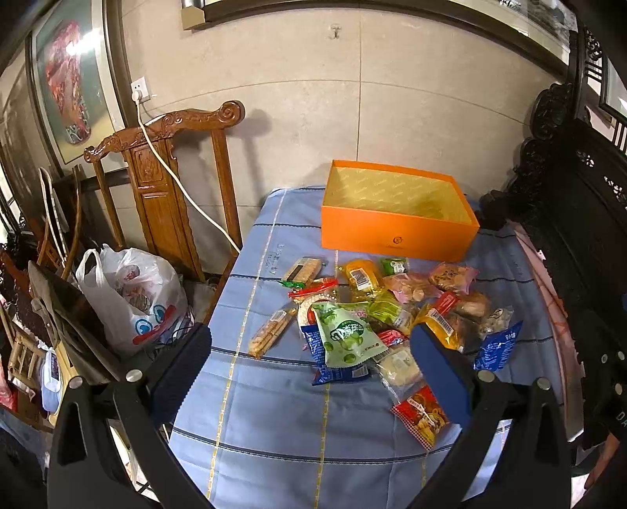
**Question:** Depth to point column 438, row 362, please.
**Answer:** 0.081 m

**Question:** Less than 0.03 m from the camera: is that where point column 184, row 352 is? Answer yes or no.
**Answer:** no

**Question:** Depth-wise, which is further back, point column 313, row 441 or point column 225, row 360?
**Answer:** point column 225, row 360

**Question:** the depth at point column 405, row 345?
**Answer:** 0.320 m

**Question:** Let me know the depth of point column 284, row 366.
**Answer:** 0.359 m

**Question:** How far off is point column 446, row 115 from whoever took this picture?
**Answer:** 0.455 m

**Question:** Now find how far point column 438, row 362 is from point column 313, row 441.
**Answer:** 0.299 m

